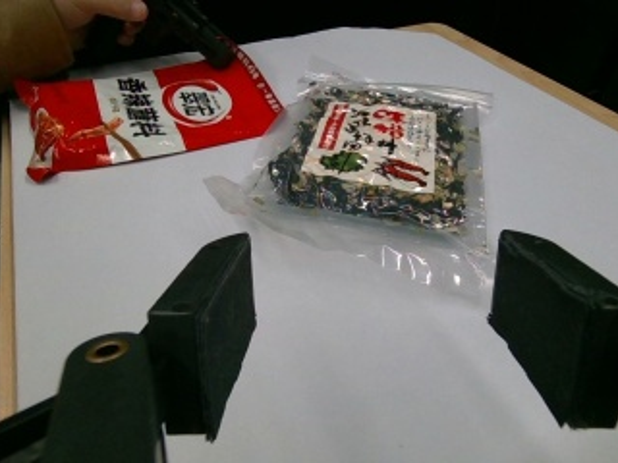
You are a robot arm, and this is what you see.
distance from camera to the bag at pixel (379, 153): 33.1 cm.
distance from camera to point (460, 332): 23.2 cm.
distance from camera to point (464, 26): 138.7 cm.
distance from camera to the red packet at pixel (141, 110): 39.9 cm.
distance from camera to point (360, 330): 23.5 cm.
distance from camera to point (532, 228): 29.1 cm.
